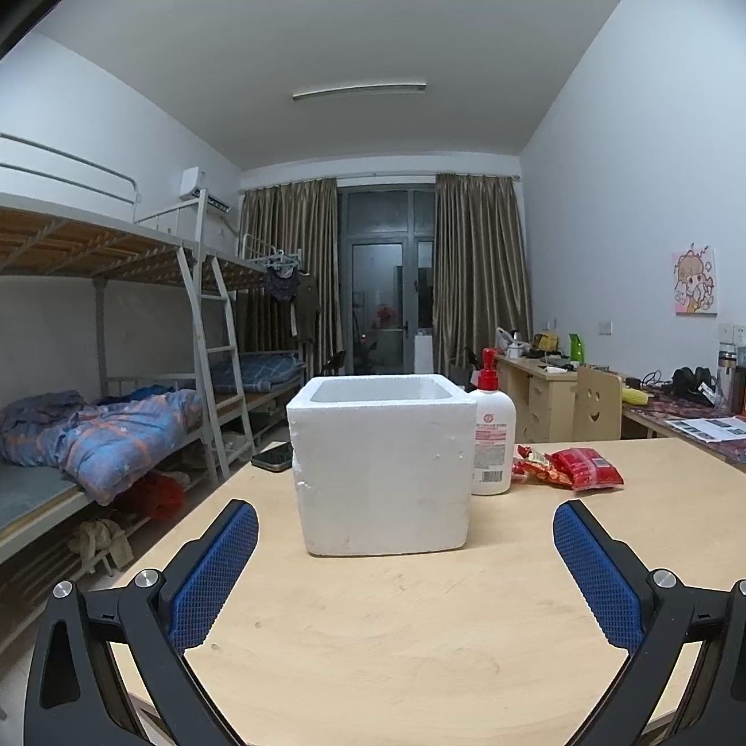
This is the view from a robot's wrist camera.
- Does the white foam box at (381, 446) measure over 9 centimetres across? True or false?
- True
- Suppose the black phone doesn't move. Would the white foam box at (381, 446) have to travel farther from the camera or closer to the camera to reach it?
- Farther
